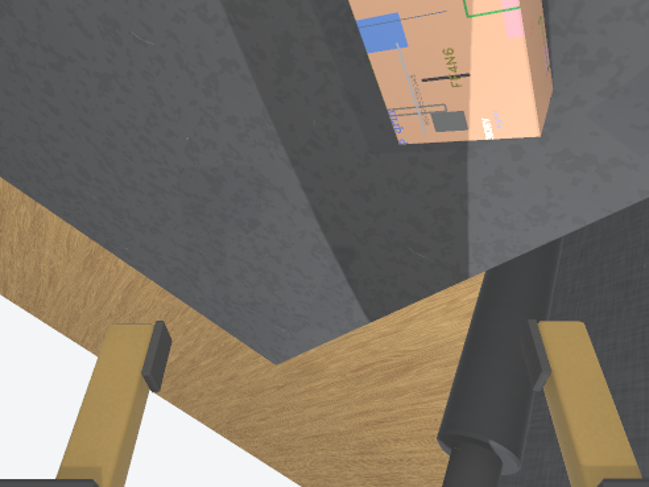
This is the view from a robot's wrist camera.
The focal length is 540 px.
Query: I need to know: is the spot at (x=446, y=149) nearer the camera than the box at (x=447, y=15) is? Reply YES or NO.
Result: NO
Query: Say which is nearer to the lens: the spot at (x=379, y=393) or the spot at (x=261, y=95).
Result: It looks like the spot at (x=261, y=95) is nearer.
Query: which is deeper the spot at (x=519, y=94) or the spot at (x=305, y=58)
Result: The spot at (x=305, y=58) is more distant.
Query: distance camera the spot at (x=412, y=374)
No need to be exact.
Result: The depth is 2350 millimeters.
Query: What's the camera depth reading for the spot at (x=402, y=392)? No need to be exact.
Result: Depth: 2524 millimeters.
Query: How far off is the box at (x=447, y=15) from the spot at (x=305, y=58)? No need to be exact.
Result: ~116 millimeters
